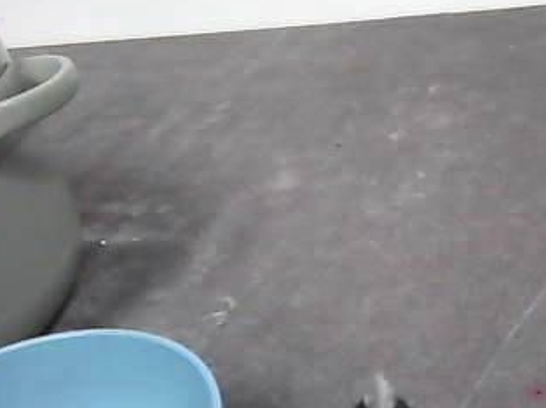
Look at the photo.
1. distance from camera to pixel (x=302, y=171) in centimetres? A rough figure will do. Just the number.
50
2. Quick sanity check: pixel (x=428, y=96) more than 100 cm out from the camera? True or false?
False
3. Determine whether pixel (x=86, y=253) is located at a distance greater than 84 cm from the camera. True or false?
False
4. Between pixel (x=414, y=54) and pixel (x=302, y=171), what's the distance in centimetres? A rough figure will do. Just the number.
21
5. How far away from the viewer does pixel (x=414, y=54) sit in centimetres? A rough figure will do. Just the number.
66
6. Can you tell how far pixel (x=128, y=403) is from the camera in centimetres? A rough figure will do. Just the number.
29
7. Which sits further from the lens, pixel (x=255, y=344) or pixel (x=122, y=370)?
pixel (x=255, y=344)
